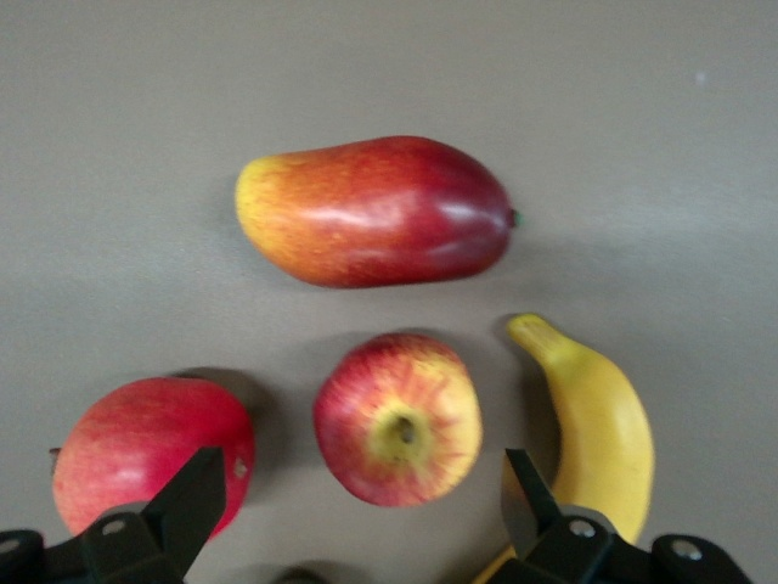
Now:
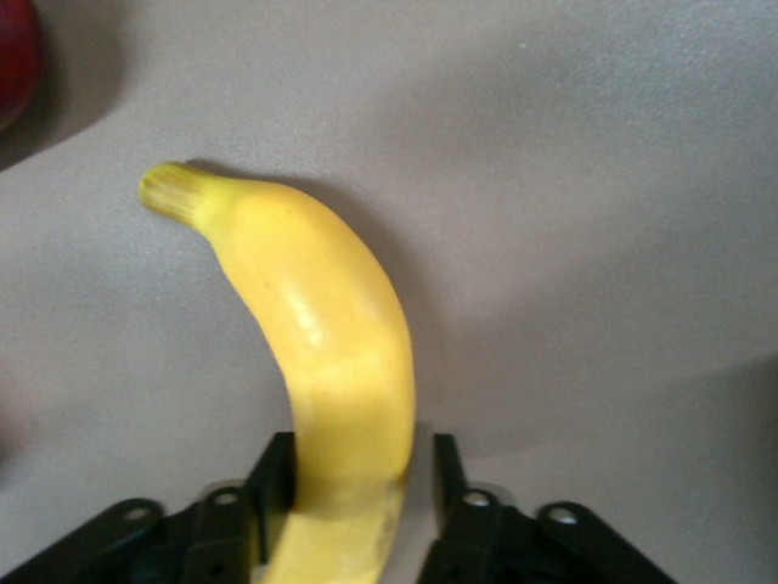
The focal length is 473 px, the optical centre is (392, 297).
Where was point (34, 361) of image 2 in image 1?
hidden
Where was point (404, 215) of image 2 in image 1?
[636, 389]
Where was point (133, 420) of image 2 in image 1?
hidden
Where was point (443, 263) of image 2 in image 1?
[649, 423]
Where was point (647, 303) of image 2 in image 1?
[756, 478]
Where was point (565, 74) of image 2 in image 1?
[743, 341]
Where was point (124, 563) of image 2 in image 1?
on the gripper
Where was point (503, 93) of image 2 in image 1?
[710, 340]
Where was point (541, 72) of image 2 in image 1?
[731, 336]
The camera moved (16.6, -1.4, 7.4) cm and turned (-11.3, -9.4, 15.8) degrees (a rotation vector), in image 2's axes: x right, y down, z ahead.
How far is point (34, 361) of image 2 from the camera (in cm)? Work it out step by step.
Match in image 1: hidden, so can't triangulate
Depth by eye ≈ 18.0 cm
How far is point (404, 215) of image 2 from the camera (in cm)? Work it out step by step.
Match in image 1: (636, 389)
Lens distortion: small
With the camera's turn undone = (636, 389) rotated by (11.3, 9.4, -15.8) degrees = (747, 212)
Disparity in x = 747 - 404 = 343 px
Pixels from centre = 747 - 392 = 355 px
Depth = (focal length × move right - pixels from centre × move ahead) / disparity = (473 × 16.6 - 355 × 7.4) / 343 = (7851.8 - 2627) / 343 = 5224.8 / 343 = 15.2 cm
